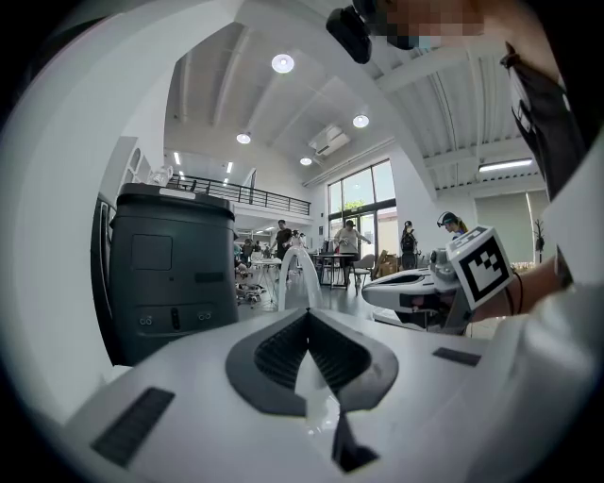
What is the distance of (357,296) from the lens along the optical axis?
2440mm

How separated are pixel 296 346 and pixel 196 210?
0.61m

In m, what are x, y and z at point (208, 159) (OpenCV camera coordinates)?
(-3.723, -3.080, 4.412)

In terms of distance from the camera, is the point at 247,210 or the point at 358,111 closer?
the point at 358,111

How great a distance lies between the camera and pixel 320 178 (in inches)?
245.88

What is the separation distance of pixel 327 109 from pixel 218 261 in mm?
5260

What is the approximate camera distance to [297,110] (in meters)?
3.68

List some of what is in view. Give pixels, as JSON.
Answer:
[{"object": "faucet arch", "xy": [300, 274]}]

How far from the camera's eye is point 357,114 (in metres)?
3.42

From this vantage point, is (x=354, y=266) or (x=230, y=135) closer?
(x=354, y=266)

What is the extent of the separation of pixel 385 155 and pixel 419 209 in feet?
7.52

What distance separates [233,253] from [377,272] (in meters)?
4.65

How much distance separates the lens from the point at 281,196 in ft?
20.06

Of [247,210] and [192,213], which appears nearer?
[192,213]

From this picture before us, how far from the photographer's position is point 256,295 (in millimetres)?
2281

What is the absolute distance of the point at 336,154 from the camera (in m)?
5.37

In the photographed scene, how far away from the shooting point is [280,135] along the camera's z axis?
15.294 feet

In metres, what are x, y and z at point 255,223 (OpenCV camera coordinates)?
(-2.182, -0.746, 5.985)
